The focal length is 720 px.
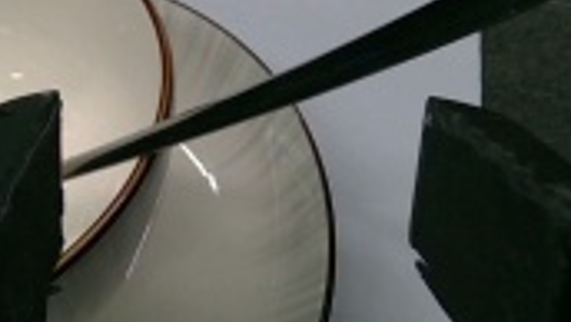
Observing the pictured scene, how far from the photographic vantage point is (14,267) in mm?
74

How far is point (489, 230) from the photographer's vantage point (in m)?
0.087

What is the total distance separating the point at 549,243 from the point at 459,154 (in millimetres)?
19

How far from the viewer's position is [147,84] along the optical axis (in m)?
0.154

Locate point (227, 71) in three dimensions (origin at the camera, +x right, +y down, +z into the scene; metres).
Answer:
(-0.017, -0.025, 0.201)

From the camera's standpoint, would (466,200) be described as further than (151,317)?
No

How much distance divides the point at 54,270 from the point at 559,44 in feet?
4.252

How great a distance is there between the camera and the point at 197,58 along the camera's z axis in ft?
0.671

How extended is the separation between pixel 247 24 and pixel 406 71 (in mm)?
56

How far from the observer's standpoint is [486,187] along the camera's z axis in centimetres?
8.7

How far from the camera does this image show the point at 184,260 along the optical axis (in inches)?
7.32

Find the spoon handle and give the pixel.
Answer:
(396, 34)

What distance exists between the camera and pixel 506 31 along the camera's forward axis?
1298 millimetres

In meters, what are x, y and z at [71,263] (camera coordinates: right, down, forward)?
(-0.031, 0.015, 0.103)

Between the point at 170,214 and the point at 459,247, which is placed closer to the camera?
the point at 459,247

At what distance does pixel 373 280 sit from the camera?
0.203 metres

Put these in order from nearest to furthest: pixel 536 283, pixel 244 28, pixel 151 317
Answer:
pixel 536 283 → pixel 151 317 → pixel 244 28

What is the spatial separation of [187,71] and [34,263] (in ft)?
0.420
